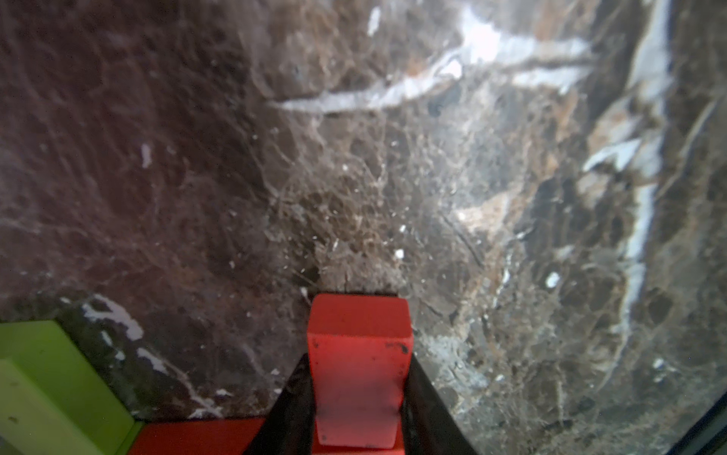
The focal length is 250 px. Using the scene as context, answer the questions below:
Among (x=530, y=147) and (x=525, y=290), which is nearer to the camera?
(x=530, y=147)

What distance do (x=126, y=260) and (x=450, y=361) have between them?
0.389 feet

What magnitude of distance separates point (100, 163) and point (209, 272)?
0.038 metres

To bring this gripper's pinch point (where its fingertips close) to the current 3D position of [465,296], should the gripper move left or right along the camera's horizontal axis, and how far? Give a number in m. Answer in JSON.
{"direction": "right", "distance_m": 0.037}

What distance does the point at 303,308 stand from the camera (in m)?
0.088

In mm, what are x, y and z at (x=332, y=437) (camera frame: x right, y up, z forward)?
(-9, -76, 96)

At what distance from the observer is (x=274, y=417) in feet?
0.212

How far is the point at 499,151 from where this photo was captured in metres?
0.066

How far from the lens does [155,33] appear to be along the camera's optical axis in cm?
5.4

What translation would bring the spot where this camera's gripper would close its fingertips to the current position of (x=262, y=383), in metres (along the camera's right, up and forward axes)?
(-0.039, -0.013, 0.010)

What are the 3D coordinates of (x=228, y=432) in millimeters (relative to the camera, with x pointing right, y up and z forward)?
(-56, -86, 111)

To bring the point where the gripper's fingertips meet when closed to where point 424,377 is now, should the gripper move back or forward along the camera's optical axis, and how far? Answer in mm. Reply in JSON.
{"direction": "back", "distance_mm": 17}

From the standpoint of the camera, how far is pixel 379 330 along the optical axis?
0.071 meters

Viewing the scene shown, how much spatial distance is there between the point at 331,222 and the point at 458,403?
0.102 meters

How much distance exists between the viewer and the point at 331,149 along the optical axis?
65mm

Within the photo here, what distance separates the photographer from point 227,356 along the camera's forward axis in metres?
0.098

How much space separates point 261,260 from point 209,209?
20mm

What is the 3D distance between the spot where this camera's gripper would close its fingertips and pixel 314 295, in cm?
3.2

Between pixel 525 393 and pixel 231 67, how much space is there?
156 millimetres

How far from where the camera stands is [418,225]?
0.245ft

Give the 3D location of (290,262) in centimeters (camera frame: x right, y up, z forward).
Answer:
(-2.1, -1.2, 8.0)

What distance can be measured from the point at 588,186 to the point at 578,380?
88 mm

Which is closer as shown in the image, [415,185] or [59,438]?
[415,185]

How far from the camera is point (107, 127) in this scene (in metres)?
0.062
